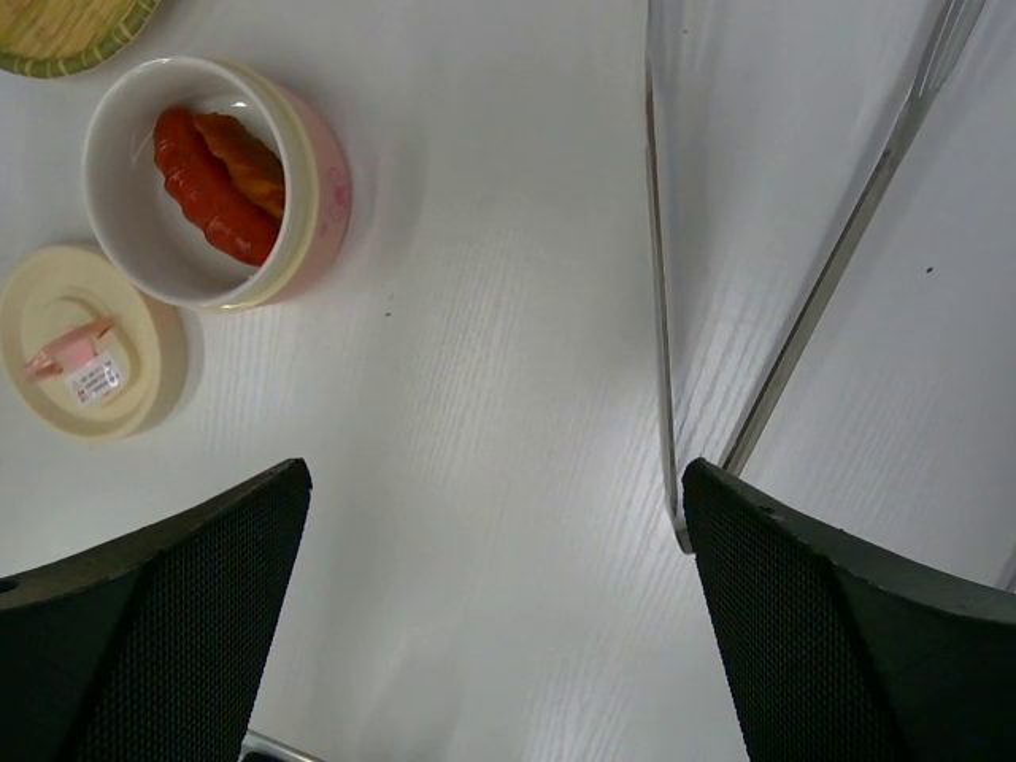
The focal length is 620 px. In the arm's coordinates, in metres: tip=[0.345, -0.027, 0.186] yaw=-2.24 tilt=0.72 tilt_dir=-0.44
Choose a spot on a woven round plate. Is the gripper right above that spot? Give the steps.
Woven round plate: at (64, 32)
Spot straight below the gripper: (562, 369)
Error right in the picture ≈ -0.260 m
Error up in the picture ≈ 0.168 m
Picture right, in the arm's axes = (cos(yaw), sin(yaw)) = (cos(-2.24), sin(-2.24)) = (-0.620, -0.784)
Picture up, in the arm's axes = (-sin(yaw), cos(yaw)) = (0.784, -0.620)
Move = error right × picture right + error up × picture up = -0.260 × (-0.620, -0.784) + 0.168 × (0.784, -0.620) = (0.293, 0.100) m
New position = tip + move = (0.345, -0.027) + (0.293, 0.100) = (0.638, 0.073) m
Distance to move = √(0.293² + 0.100²) = 0.310 m
Lined up (within 0.02 m)? 0.310 ≥ 0.02, so no
